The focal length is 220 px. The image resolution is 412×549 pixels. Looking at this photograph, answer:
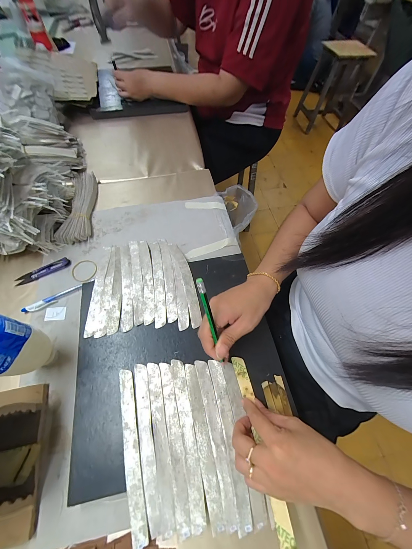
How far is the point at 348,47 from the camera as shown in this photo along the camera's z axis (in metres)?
1.806

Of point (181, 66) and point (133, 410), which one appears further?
point (181, 66)

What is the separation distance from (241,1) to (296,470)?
0.972 metres

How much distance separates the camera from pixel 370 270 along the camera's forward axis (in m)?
0.206

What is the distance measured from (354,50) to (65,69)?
7.838ft

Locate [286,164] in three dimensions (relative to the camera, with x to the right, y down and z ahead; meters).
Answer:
(0.643, -0.877, 1.725)

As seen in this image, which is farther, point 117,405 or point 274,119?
point 274,119

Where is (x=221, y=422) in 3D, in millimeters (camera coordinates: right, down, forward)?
(21, 202, 294)

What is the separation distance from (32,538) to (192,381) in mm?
249

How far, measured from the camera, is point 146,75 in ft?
2.176

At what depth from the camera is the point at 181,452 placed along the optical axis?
280 millimetres

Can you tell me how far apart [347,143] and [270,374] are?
0.322 m

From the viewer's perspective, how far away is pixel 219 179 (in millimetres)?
946

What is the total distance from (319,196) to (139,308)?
0.354 meters

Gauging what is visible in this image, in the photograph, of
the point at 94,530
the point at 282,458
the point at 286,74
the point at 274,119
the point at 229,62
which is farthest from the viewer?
the point at 274,119

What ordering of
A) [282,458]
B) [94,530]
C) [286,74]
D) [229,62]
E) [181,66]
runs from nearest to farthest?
[282,458] → [94,530] → [229,62] → [286,74] → [181,66]

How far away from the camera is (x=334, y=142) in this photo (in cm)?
28.1

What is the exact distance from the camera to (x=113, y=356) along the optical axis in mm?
334

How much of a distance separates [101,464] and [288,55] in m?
1.072

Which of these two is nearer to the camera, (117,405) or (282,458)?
(282,458)

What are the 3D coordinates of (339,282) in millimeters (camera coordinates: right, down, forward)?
(142, 9, 230)

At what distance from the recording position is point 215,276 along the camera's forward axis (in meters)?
0.401

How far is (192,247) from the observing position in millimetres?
459
